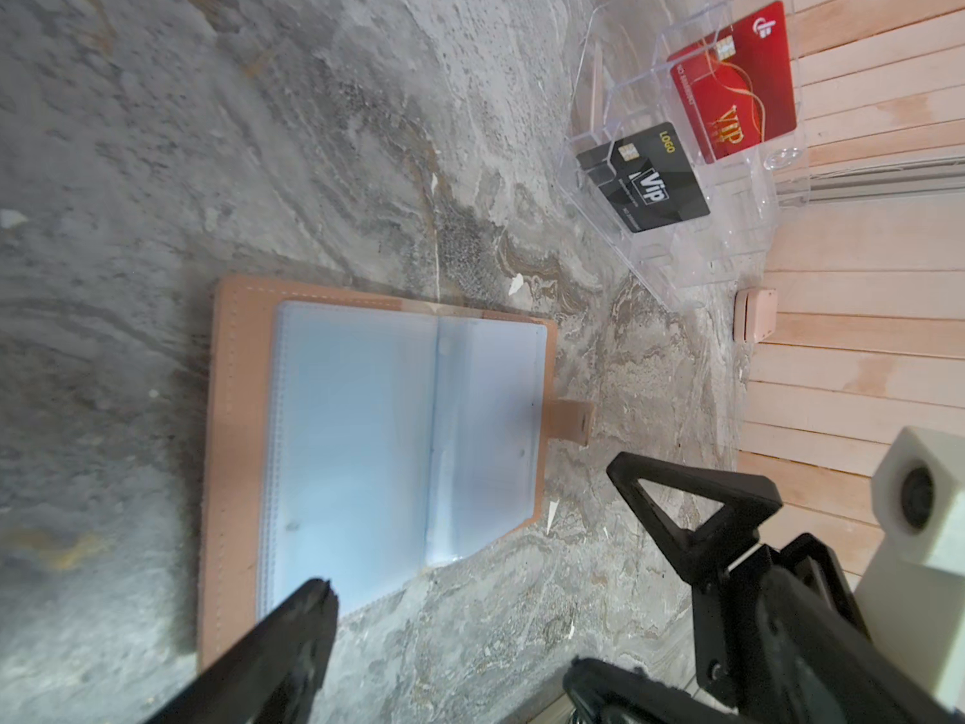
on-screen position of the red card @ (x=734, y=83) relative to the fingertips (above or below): above
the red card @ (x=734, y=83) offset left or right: 10.1cm right
